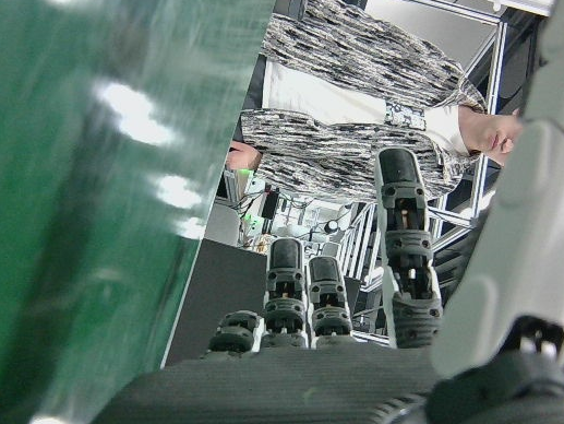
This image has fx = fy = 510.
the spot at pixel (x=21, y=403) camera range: 9.4 cm
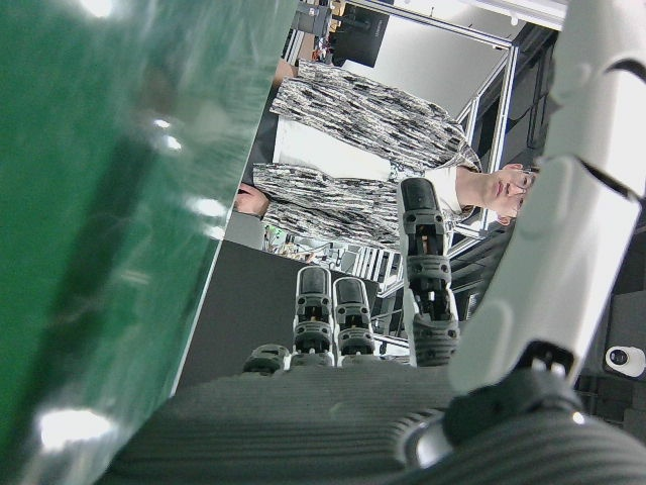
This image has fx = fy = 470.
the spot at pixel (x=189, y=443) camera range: 8.6 cm
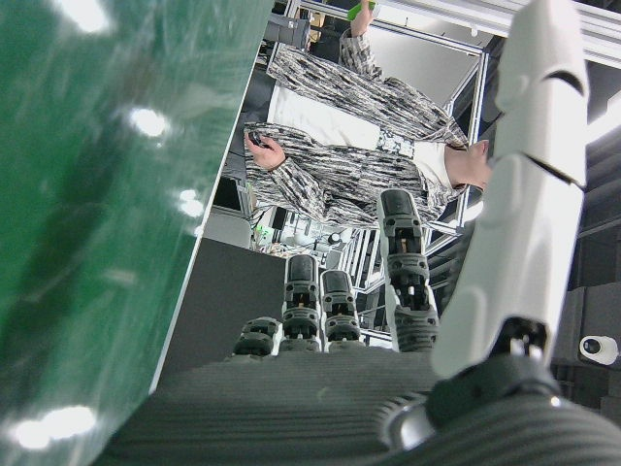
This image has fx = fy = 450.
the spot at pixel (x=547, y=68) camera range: 9.9 cm
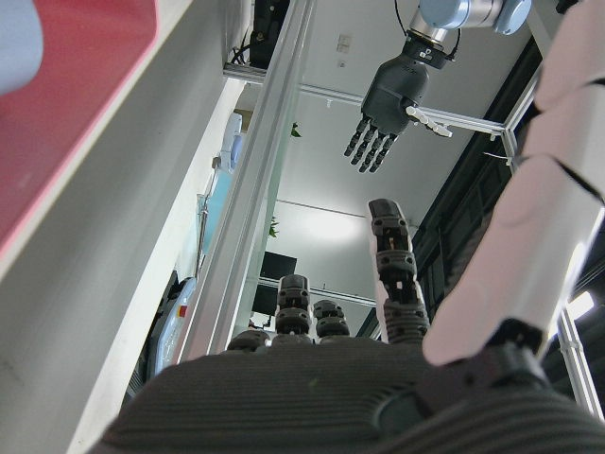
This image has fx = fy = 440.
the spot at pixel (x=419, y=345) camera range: 10.0 cm
